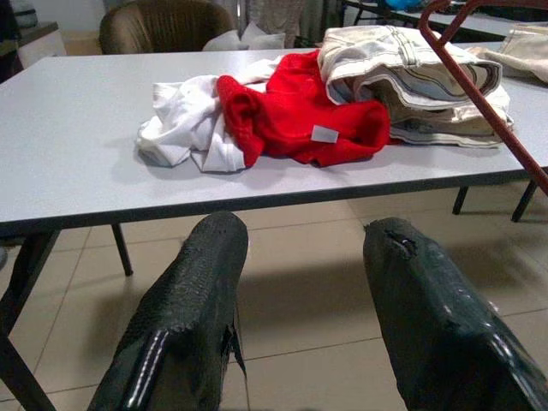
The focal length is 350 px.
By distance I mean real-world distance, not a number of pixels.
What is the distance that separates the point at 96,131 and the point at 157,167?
14.9 cm

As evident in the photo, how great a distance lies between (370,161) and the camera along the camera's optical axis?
39.7 cm

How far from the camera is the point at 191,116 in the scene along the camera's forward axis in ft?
1.234

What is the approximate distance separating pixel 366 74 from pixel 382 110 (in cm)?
4.5

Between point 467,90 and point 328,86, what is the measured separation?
0.588 feet

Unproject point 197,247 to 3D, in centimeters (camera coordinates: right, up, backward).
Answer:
(-1.7, -0.8, -7.6)

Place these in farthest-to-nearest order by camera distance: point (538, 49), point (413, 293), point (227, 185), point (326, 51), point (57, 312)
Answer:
1. point (57, 312)
2. point (538, 49)
3. point (326, 51)
4. point (227, 185)
5. point (413, 293)

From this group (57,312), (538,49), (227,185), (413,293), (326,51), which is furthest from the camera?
(57,312)

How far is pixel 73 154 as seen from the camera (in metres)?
0.409

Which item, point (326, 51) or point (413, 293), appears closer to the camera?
point (413, 293)

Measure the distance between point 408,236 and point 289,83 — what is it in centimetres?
44.4

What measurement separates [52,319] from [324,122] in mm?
1064

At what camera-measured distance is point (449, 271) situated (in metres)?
0.068

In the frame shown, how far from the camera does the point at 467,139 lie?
0.439 metres

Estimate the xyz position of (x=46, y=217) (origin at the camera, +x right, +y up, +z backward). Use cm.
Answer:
(-20.2, -0.4, -30.9)

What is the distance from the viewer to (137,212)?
0.320 meters

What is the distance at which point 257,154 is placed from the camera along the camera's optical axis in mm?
370

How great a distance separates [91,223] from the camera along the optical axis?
0.316m

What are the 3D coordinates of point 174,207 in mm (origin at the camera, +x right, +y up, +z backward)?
(-93, 4, -324)

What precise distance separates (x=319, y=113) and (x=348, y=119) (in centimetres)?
3.5

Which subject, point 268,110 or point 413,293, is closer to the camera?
point 413,293

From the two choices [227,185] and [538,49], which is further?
[538,49]

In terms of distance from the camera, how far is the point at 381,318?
91 mm
